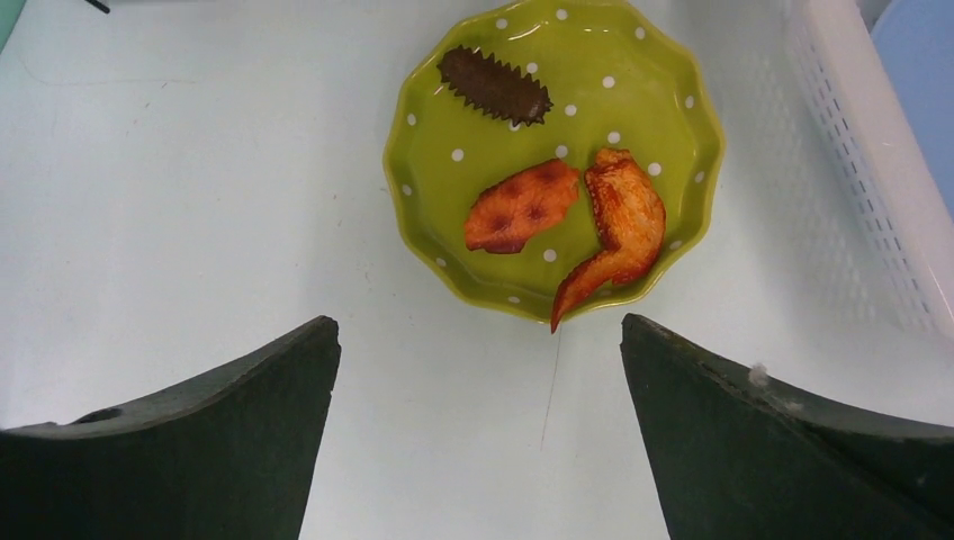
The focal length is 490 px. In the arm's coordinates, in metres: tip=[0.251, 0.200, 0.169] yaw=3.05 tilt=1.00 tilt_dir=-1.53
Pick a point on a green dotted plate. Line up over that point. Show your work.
Green dotted plate: at (621, 78)
Going straight down, the gripper lands at: (530, 324)
Gap right in the image ≈ 0.057 m
Gap up in the image ≈ 0.148 m
Image right, in the arm's axes = (cos(yaw), sin(yaw)) = (cos(3.05), sin(3.05)) = (-0.996, 0.091)
Image up, in the arm's axes = (-sin(yaw), cos(yaw)) = (-0.091, -0.996)
Move = gap right × image right + gap up × image up = 0.057 × (-0.996, 0.091) + 0.148 × (-0.091, -0.996) = (-0.070, -0.142) m
Goal = tip + move = (0.251, 0.200) + (-0.070, -0.142) = (0.181, 0.058) m
Length of the move = √((-0.070)² + (-0.142)²) = 0.158 m
Lined up already (within 0.02 m)? 0.158 ≥ 0.02, so no
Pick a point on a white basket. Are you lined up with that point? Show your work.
White basket: at (889, 186)
Going straight down, the gripper lands at: (530, 324)
Gap right in the image ≈ 0.147 m
Gap up in the image ≈ 0.054 m
Image right, in the arm's axes = (cos(yaw), sin(yaw)) = (cos(3.05), sin(3.05)) = (-0.996, 0.091)
Image up, in the arm's axes = (-sin(yaw), cos(yaw)) = (-0.091, -0.996)
Move = gap right × image right + gap up × image up = 0.147 × (-0.996, 0.091) + 0.054 × (-0.091, -0.996) = (-0.151, -0.040) m
Goal = tip + move = (0.251, 0.200) + (-0.151, -0.040) = (0.100, 0.160) m
Length of the move = √((-0.151)² + (-0.040)²) = 0.156 m
Lined up (within 0.02 m)? 0.156 ≥ 0.02, so no
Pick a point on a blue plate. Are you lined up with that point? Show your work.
Blue plate: at (912, 34)
Going straight down, the gripper lands at: (530, 324)
Gap right in the image ≈ 0.210 m
Gap up in the image ≈ 0.158 m
Image right, in the arm's axes = (cos(yaw), sin(yaw)) = (cos(3.05), sin(3.05)) = (-0.996, 0.091)
Image up, in the arm's axes = (-sin(yaw), cos(yaw)) = (-0.091, -0.996)
Move = gap right × image right + gap up × image up = 0.210 × (-0.996, 0.091) + 0.158 × (-0.091, -0.996) = (-0.224, -0.138) m
Goal = tip + move = (0.251, 0.200) + (-0.224, -0.138) = (0.027, 0.062) m
Length of the move = √((-0.224)² + (-0.138)²) = 0.263 m
Lined up (within 0.02 m)? 0.263 ≥ 0.02, so no
